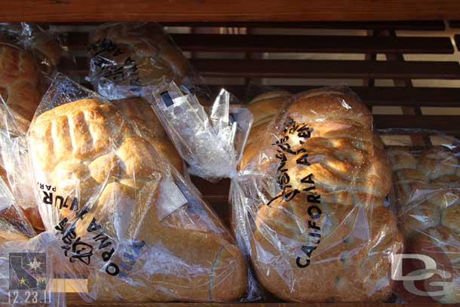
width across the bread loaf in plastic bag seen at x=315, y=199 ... 18.0 centimetres.
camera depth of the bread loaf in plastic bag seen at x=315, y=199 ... 97.2 centimetres.
